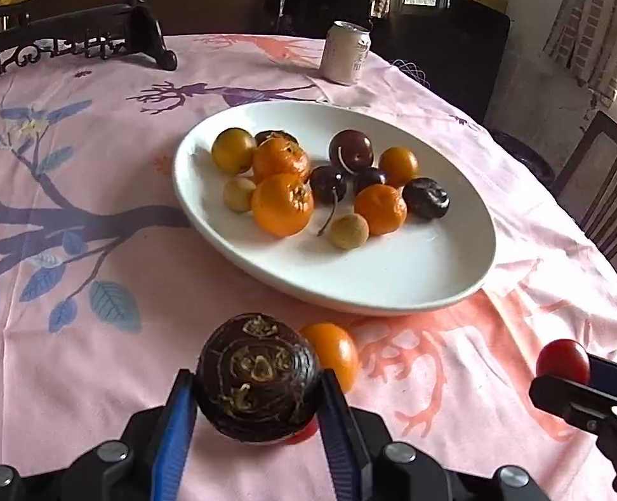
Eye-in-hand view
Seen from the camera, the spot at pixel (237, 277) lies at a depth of 9.4 inches.
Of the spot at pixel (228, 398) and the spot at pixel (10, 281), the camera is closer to the spot at pixel (228, 398).
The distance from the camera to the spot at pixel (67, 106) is 13.8 inches.
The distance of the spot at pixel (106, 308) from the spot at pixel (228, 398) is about 5.4 inches.
